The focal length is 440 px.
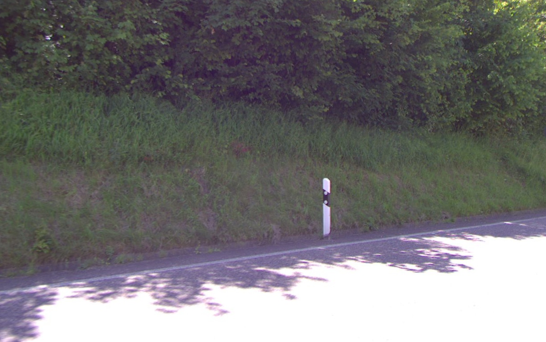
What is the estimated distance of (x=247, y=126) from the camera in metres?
10.3

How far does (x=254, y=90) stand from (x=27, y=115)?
6467 mm

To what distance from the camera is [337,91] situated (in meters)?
12.6

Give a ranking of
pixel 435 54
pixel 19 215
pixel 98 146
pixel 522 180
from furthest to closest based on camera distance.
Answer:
pixel 522 180
pixel 435 54
pixel 98 146
pixel 19 215

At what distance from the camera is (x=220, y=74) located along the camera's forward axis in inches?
414

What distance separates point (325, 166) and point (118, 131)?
202 inches

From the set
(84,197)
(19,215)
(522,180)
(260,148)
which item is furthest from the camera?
(522,180)

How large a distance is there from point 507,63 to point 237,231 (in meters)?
13.8

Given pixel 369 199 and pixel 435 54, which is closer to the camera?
pixel 369 199

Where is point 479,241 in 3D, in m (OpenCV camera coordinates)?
(3.59, 1.18, 8.09)

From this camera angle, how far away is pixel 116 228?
6.57 metres

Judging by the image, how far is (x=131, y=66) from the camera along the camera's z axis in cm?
1023

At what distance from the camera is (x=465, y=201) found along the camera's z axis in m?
12.9

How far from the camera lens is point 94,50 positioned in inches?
340

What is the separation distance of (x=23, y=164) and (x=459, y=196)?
37.4 feet

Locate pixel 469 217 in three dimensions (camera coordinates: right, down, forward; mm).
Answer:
(4809, 1090, 11395)

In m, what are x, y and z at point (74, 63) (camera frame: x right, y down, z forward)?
(-3.92, -2.04, 8.27)

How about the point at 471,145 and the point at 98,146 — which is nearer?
the point at 98,146

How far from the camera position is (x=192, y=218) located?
24.5 ft

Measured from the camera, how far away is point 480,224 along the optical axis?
10280 millimetres

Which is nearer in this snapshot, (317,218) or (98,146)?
(98,146)

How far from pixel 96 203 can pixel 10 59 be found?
4.65 metres

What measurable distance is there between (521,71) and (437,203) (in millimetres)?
7874
